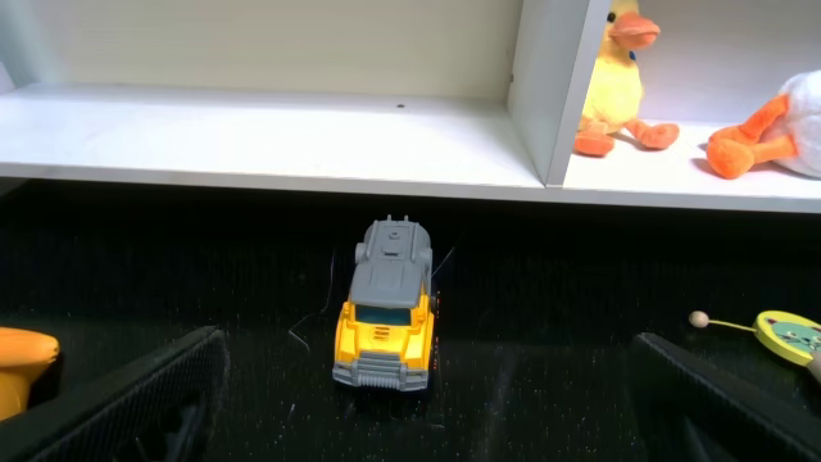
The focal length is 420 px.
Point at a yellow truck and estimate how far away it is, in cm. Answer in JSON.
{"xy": [384, 308], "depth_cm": 24.4}
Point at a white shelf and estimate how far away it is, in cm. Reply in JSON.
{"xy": [257, 135], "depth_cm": 36.0}
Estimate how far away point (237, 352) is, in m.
0.285
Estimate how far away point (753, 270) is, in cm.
37.8
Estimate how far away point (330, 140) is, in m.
0.354
